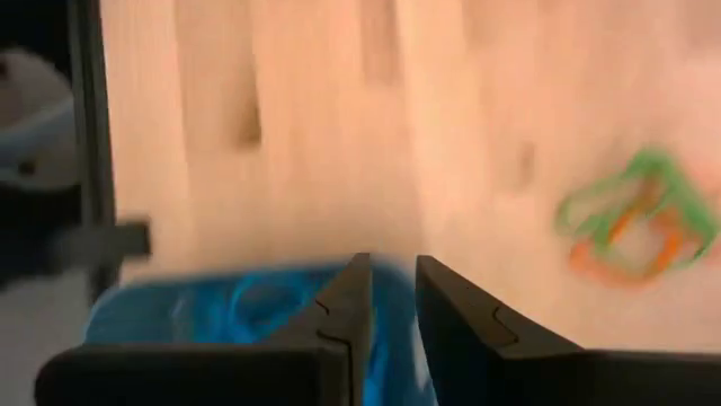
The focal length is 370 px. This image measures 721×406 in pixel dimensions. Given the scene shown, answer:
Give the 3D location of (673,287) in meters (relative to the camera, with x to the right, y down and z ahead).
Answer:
(0.199, 0.053, 0.231)

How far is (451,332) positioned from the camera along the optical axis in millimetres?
76

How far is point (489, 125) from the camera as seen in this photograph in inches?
9.19

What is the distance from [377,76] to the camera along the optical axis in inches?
9.13

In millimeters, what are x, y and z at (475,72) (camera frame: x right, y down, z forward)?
(74, -85, 235)

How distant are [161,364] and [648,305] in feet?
0.94

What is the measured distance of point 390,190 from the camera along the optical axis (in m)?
0.23

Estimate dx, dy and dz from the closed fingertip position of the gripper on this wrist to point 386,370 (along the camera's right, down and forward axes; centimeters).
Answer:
(0.4, 7.7, 10.1)

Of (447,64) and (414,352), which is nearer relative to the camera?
(414,352)

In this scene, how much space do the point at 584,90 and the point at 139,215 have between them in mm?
293

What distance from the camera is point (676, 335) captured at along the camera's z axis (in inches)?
9.05

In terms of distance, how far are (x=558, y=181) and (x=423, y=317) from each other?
18.2 centimetres

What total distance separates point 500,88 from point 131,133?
23.4 centimetres

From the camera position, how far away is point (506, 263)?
22.8 cm

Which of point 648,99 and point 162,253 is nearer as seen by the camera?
point 162,253

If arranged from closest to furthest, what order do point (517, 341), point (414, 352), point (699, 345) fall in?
point (517, 341) < point (414, 352) < point (699, 345)

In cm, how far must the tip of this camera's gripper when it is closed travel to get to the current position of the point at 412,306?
11.3

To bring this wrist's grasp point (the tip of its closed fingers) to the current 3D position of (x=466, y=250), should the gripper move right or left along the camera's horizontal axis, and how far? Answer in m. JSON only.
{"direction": "right", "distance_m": 0.055}

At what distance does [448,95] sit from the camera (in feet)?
0.77

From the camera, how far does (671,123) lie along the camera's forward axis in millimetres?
239

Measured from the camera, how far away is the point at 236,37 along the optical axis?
229 millimetres

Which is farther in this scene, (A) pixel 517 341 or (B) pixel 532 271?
(B) pixel 532 271

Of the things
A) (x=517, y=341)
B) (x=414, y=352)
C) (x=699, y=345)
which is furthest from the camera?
(x=699, y=345)

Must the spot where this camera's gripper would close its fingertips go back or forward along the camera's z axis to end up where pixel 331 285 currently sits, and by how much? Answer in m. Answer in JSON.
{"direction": "back", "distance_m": 0.028}

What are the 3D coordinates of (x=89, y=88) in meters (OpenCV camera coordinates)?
(-0.168, -0.071, 0.223)

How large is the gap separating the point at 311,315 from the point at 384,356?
16.2 centimetres

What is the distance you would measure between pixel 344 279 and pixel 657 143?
0.26 meters
